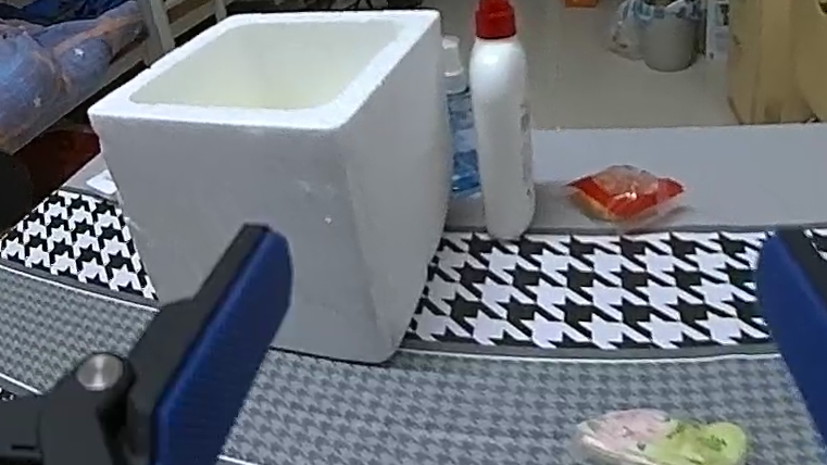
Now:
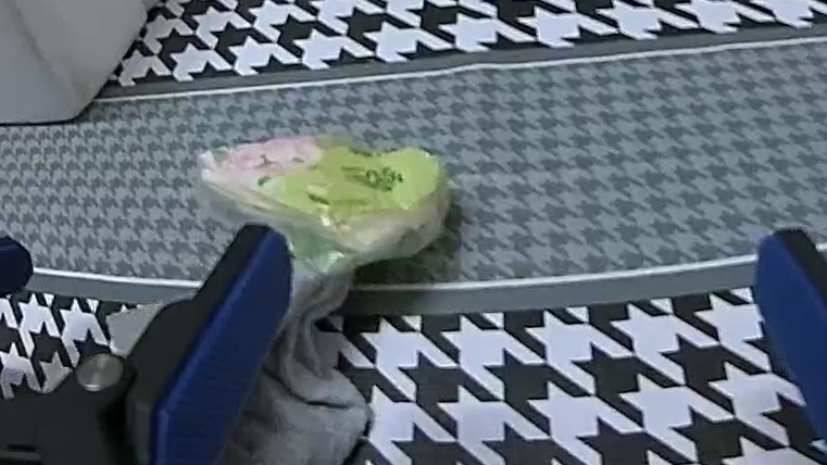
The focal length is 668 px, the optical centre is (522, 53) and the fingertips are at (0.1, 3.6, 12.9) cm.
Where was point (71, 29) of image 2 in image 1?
[393, 294]
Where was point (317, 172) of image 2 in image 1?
[683, 441]
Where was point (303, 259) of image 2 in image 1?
out of view
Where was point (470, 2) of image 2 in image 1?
[714, 302]
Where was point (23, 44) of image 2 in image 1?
[363, 309]
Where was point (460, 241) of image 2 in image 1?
out of view
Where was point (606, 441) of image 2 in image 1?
out of view
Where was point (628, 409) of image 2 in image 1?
out of view
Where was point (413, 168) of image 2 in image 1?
[731, 436]
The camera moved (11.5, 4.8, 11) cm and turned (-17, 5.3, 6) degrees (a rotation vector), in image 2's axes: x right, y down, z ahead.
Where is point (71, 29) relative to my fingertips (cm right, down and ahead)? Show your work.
Same point in image 1: (393, 294)
Lens distortion: too large to triangulate
Estimated depth ~ 26.2 cm
Right of the camera ~ -21.2 cm
Down from the camera ~ -1.1 cm
Offset = (right, down, depth) - fingertips = (-21.2, -1.1, 26.2) - (0.1, 3.6, 12.9) = (-21.3, -4.7, 13.3) cm
Is that point where the fingertips would close? no
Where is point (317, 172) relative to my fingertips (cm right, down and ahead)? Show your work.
Same point in image 1: (683, 441)
Lens distortion: too large to triangulate
Estimated depth ~ 18.5 cm
Right of the camera ~ -5.9 cm
Down from the camera ~ 3.5 cm
Offset = (right, down, depth) - fingertips = (-5.9, 3.5, 18.5) - (0.1, 3.6, 12.9) = (-6.0, -0.1, 5.6) cm
Is that point where the fingertips would close? no
